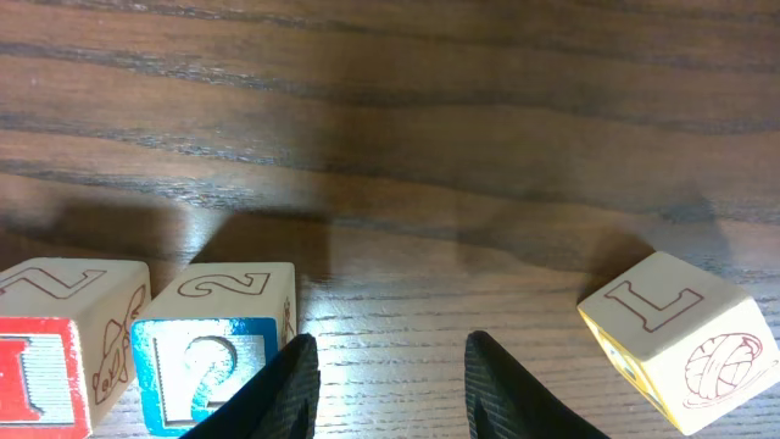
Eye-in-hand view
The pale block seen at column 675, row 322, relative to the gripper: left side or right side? right
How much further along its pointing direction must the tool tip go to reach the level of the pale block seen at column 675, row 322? approx. 7 mm
